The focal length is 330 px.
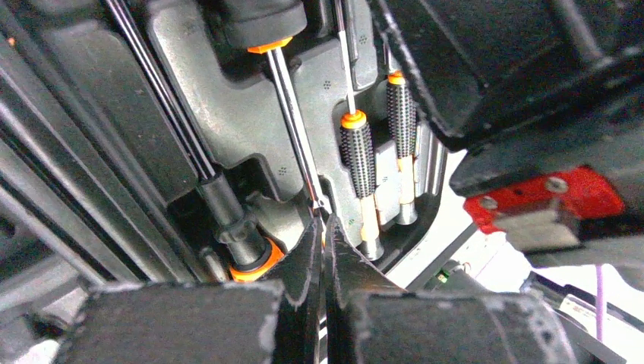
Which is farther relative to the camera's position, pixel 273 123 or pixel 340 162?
pixel 340 162

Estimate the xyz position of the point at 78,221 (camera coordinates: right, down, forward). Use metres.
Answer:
(-0.067, 0.010, 0.088)

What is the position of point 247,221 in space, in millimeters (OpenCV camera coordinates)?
(-31, 14, 127)

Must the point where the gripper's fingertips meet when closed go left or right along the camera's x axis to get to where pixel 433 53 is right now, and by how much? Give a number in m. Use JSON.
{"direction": "right", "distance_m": 0.020}

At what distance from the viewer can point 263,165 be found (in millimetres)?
121

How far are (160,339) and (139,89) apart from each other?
0.075 meters

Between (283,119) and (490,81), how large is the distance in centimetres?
7.5

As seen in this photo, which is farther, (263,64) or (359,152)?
(359,152)

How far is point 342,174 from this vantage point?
0.498 feet

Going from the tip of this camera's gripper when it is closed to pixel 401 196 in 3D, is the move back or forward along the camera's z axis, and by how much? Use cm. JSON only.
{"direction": "forward", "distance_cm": 3.9}

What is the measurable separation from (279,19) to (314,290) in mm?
73

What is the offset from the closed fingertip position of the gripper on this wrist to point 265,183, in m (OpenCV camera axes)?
(-0.022, -0.018, -0.021)

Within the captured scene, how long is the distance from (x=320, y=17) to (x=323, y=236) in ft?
0.251

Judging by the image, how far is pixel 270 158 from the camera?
121 millimetres

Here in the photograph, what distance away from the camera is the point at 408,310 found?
0.105ft

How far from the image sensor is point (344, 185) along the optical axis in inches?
6.13

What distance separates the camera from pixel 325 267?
0.294ft

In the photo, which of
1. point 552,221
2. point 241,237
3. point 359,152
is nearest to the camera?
point 552,221

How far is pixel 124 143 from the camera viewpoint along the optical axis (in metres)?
0.089

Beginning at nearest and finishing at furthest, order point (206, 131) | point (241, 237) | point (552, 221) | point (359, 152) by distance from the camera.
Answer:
point (552, 221)
point (206, 131)
point (241, 237)
point (359, 152)

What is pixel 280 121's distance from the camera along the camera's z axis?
4.60 inches

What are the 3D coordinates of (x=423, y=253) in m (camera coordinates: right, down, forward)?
(0.087, 0.064, 0.300)

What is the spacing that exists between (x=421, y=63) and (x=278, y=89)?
64 mm

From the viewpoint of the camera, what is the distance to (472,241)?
354 mm

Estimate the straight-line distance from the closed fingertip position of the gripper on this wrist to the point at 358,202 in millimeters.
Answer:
27

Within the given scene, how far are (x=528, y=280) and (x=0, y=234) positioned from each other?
2.170 feet

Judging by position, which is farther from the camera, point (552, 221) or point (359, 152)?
point (359, 152)
